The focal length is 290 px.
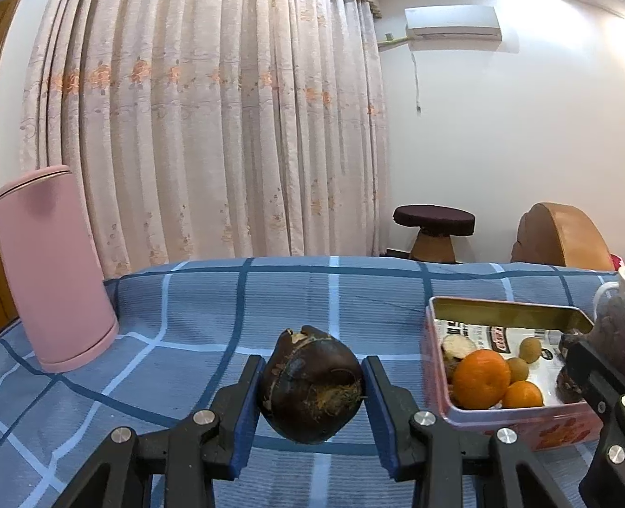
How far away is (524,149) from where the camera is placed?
1735 mm

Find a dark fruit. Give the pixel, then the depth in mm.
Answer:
[312, 382], 88 mm

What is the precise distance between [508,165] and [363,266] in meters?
2.317

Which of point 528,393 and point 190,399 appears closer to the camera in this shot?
point 528,393

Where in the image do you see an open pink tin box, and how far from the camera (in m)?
(503, 313), 0.250 m

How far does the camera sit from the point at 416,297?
0.953 ft

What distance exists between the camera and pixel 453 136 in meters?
2.064

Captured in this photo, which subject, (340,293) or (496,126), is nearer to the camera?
(340,293)

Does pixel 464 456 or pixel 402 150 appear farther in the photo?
pixel 402 150

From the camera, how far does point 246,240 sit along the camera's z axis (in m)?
1.329

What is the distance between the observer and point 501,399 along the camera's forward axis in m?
0.158

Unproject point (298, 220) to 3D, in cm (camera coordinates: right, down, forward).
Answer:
(-7.5, -17.8, 152.5)

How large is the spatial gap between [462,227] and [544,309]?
176.3 centimetres

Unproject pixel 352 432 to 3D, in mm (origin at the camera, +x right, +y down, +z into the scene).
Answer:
(29, 124, 172)

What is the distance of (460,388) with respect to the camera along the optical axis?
171mm

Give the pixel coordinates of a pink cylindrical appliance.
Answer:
[52, 271]

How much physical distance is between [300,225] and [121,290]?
48.62 inches

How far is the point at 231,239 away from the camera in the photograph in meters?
1.223

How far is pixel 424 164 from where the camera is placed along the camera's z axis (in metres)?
2.298

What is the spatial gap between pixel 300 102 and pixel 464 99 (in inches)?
58.08

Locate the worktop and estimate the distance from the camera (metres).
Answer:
(215, 303), 0.312 metres
